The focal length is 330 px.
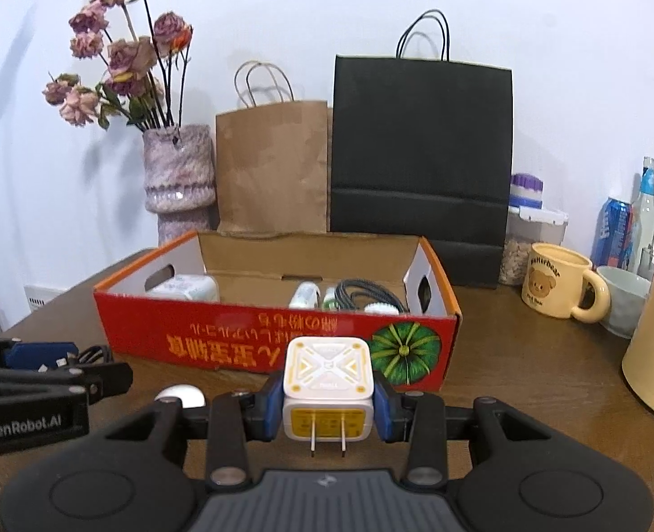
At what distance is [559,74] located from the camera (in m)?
0.42

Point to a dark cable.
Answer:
(363, 291)

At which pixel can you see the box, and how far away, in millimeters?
(273,339), 250 millimeters

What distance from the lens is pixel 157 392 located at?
0.24 metres

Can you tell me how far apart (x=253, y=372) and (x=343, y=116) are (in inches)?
13.98

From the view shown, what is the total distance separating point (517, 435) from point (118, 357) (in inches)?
13.58

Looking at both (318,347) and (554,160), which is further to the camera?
(554,160)

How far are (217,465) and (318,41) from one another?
623 millimetres

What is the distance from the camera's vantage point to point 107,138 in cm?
63.7

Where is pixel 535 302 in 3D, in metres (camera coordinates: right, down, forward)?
(0.282, 0.043, 0.386)

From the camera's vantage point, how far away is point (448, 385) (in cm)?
25.7

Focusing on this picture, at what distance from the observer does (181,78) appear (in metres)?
0.56

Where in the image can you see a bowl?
(626,298)

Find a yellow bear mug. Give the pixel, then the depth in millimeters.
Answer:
(561, 287), 355 millimeters

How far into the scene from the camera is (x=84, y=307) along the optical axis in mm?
393

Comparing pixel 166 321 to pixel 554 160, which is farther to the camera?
pixel 554 160

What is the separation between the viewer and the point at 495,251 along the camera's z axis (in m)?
0.44

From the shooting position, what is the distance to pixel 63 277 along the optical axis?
0.82 meters

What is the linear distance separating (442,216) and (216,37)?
542 millimetres

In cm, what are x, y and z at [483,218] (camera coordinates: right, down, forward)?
(22.0, -7.0, 43.2)

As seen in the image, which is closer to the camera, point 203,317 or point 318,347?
point 318,347
